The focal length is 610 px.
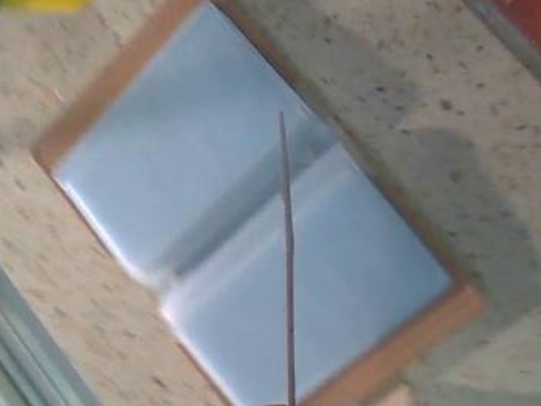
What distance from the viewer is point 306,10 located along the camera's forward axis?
8.58 inches

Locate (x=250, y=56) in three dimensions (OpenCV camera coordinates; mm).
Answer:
(-7, -51, 214)

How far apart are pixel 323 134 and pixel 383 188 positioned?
1.15 inches

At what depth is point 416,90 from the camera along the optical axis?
20.8 centimetres

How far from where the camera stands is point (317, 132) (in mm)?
208

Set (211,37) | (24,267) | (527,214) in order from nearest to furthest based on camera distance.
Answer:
1. (527,214)
2. (211,37)
3. (24,267)

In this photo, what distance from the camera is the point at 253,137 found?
21.6cm

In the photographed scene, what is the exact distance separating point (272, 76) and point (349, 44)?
0.098 feet

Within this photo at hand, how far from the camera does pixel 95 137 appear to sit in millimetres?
240

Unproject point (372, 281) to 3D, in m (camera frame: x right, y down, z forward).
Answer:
(0.035, 0.027, 0.206)

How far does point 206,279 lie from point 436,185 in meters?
0.090

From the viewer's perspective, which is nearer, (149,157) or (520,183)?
(520,183)

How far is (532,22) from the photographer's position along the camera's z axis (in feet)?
0.594

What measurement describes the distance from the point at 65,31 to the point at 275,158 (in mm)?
109

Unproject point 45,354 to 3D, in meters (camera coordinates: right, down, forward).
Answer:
(-0.100, 0.067, 0.271)

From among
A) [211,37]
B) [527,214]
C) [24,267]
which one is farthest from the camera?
[24,267]

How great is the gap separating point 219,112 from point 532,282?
12.3 centimetres

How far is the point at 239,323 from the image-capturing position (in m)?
0.223

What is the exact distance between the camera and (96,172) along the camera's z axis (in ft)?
0.786

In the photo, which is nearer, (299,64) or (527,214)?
(527,214)

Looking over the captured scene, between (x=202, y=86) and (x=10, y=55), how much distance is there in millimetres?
98

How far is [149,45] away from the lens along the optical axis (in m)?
0.235

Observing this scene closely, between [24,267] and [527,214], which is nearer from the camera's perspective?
[527,214]
